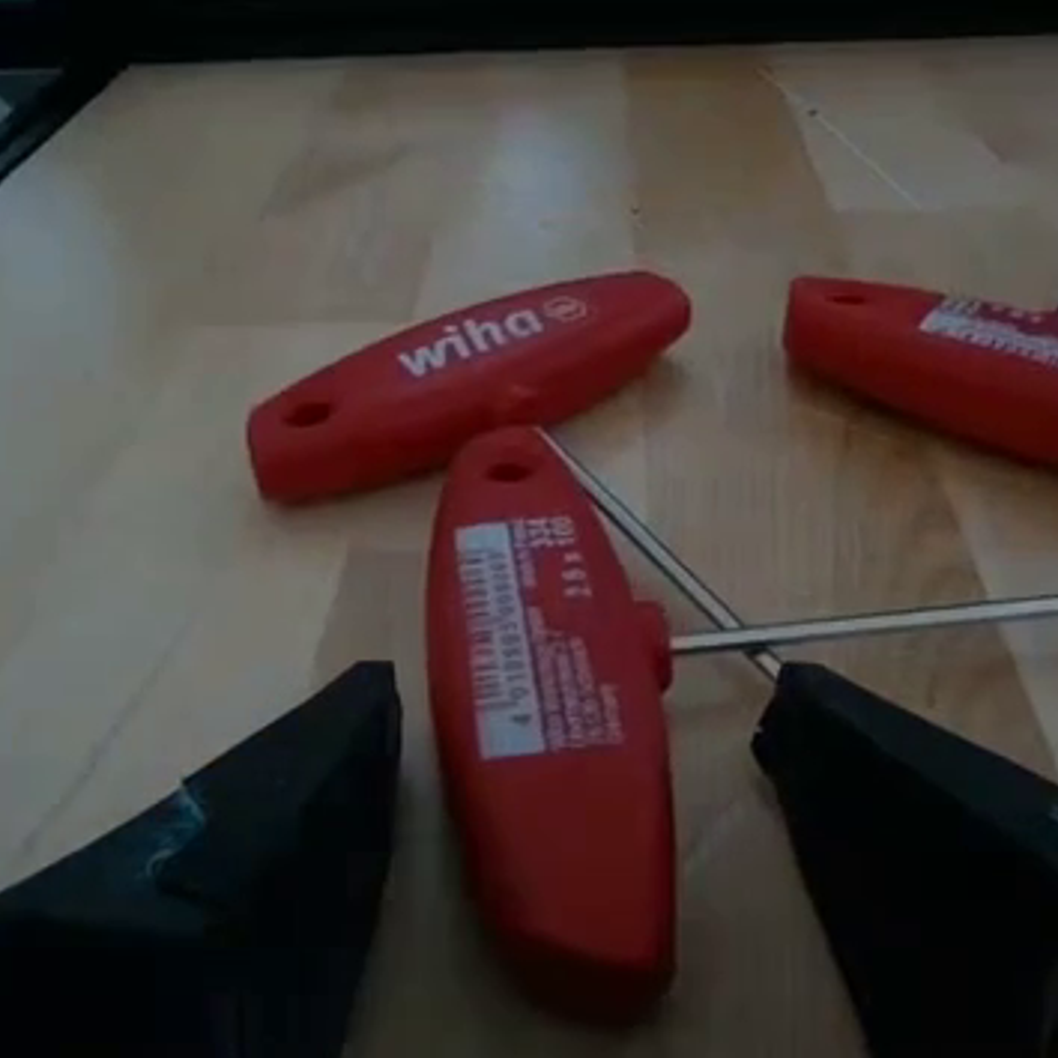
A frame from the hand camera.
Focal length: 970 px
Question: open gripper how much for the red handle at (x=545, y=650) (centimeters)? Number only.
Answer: 2.4

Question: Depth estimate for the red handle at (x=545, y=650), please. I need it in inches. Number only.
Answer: 4.1

